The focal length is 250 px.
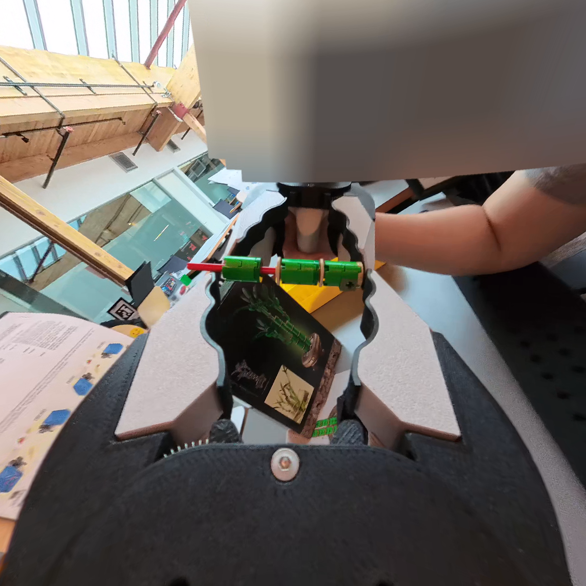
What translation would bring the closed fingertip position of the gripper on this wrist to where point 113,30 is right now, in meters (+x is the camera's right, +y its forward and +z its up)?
(-3.183, 4.220, 4.663)

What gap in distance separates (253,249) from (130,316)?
3.10 metres

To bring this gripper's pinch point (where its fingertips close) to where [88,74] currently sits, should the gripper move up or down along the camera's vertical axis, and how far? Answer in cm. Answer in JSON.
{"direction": "up", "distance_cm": 351.8}

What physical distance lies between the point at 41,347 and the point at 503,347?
0.72 meters

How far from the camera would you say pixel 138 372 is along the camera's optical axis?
7.4cm

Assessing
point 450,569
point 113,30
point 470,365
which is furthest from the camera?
point 113,30

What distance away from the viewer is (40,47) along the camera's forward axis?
3.58m

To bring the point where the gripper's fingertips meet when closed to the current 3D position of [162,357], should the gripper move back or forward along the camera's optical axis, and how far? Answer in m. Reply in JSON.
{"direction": "back", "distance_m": 0.074}

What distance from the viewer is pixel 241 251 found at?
170 millimetres

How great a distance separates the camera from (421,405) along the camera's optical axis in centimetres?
6.5

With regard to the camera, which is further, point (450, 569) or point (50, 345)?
point (50, 345)

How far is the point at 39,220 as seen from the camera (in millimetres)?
2495

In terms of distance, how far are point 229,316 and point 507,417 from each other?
1.100 ft

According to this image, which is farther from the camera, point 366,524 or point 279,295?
point 279,295

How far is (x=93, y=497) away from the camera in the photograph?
4.9 cm

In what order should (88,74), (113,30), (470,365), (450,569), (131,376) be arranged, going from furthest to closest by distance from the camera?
(113,30) > (88,74) > (470,365) > (131,376) > (450,569)

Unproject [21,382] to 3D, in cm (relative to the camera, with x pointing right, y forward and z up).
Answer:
(-44.0, 39.8, -14.5)

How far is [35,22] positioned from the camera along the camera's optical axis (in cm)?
338.7

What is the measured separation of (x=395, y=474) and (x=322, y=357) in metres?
0.43

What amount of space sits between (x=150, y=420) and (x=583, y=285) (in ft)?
1.94

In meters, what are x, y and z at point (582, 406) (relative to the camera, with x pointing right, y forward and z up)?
(0.268, 0.228, -0.105)

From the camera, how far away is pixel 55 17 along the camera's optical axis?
11.732ft

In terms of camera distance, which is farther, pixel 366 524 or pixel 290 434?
pixel 290 434

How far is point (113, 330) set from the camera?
0.51 m

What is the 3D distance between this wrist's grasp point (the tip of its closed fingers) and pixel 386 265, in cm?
49.2

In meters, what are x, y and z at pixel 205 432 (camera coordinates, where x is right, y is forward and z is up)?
(-0.025, 0.071, -0.040)

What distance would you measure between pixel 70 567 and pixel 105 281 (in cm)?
490.4
